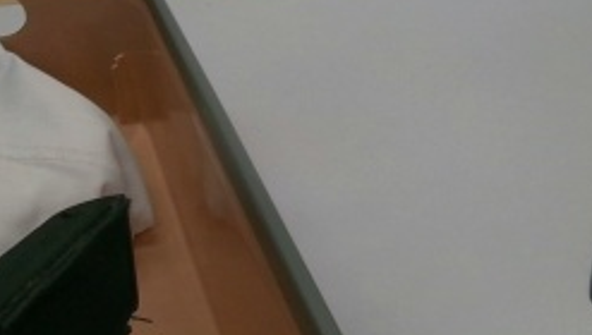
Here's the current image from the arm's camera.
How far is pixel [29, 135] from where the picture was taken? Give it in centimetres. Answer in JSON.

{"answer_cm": 18.8}

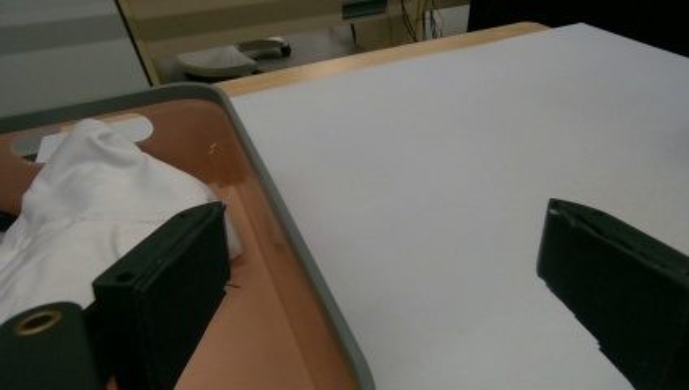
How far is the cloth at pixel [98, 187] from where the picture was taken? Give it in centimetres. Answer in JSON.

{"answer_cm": 20.6}

